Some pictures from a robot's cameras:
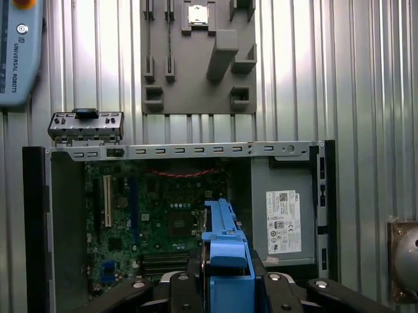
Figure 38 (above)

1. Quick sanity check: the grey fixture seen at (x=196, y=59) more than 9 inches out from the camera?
yes
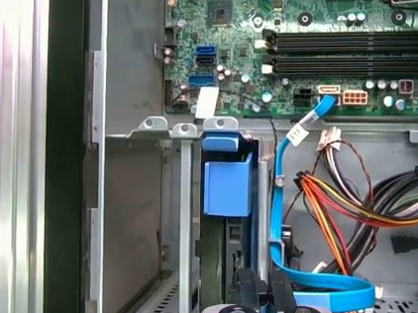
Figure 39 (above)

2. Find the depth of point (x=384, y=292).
That's 12.6 inches.
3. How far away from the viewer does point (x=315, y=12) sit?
Somewhere near 12.2 inches.
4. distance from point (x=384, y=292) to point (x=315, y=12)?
My estimate is 9.5 inches.
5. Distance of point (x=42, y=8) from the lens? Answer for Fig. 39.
Somewhere near 15.1 inches.
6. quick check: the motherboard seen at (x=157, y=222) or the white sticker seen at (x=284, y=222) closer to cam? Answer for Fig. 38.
The white sticker sits closer.
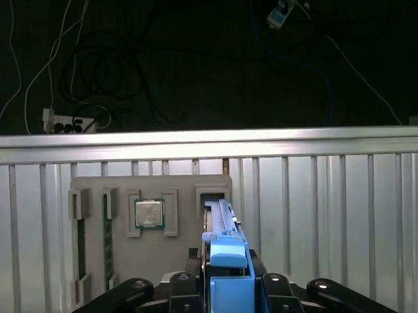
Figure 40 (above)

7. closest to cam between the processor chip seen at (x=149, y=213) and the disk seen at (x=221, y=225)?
That's the disk.
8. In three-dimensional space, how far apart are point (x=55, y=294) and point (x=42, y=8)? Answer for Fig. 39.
That's roughly 11.7 inches.
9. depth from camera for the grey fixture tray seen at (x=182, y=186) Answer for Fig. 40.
Maybe 13.1 inches.
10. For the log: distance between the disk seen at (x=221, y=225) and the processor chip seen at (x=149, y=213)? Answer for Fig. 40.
Just about 6.9 inches.
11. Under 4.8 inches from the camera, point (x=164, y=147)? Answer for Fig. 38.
no
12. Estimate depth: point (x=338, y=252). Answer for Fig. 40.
I'd say 13.9 inches.
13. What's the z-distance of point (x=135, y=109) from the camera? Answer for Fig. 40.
Somewhere near 45.9 inches.
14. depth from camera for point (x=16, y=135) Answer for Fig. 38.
It's 17.5 inches away.
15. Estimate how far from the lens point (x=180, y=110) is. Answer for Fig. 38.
I'd estimate 18.2 inches.
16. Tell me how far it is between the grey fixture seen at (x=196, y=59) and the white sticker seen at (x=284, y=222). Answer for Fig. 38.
Somewhere around 12.5 inches.
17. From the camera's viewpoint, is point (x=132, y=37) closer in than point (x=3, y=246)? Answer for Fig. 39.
yes
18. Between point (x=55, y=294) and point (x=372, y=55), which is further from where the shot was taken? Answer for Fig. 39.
Point (x=372, y=55) is the farther one.
